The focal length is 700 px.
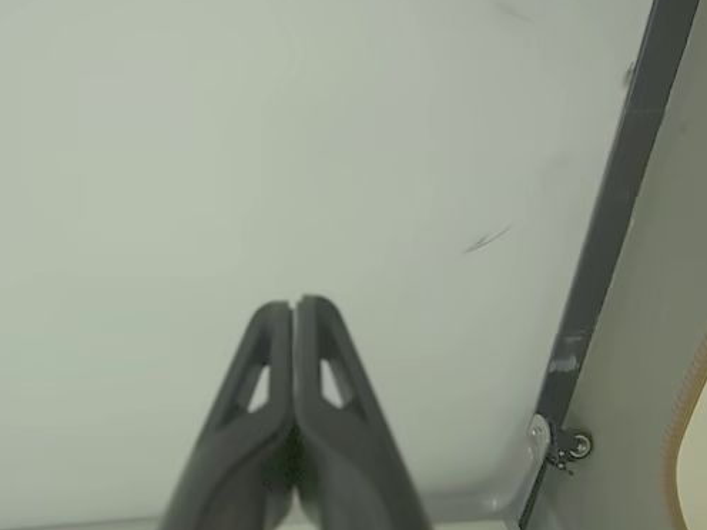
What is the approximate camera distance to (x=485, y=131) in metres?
0.743

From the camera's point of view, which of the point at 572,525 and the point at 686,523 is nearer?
the point at 686,523

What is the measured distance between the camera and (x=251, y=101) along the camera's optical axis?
668mm

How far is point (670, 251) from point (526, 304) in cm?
17.5

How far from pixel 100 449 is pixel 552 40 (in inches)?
27.92

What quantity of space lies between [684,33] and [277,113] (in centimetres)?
39.9

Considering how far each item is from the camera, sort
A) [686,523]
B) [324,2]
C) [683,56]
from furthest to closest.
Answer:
[683,56], [324,2], [686,523]

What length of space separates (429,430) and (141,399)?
0.400 m

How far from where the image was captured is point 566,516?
1033mm

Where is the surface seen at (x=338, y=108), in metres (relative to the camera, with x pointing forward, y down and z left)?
(0.692, -0.151, 0.013)

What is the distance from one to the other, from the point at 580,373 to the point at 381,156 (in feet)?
1.442

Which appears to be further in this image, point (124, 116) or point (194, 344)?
point (194, 344)

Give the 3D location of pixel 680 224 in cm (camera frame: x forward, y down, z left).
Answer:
(76.1, -4.1, -33.2)

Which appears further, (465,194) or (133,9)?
(465,194)

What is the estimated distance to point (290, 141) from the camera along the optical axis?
700 mm

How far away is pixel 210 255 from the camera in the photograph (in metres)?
0.753

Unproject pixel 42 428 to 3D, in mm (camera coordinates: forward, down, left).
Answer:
(839, 205, 388)

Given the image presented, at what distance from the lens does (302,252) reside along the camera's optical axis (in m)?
0.778

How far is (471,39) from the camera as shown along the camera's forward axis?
68.4 centimetres

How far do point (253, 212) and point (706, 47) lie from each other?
1.501ft

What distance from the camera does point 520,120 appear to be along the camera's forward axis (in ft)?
2.443

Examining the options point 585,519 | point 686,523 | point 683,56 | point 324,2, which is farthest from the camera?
point 585,519

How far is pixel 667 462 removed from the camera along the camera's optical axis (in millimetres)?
548
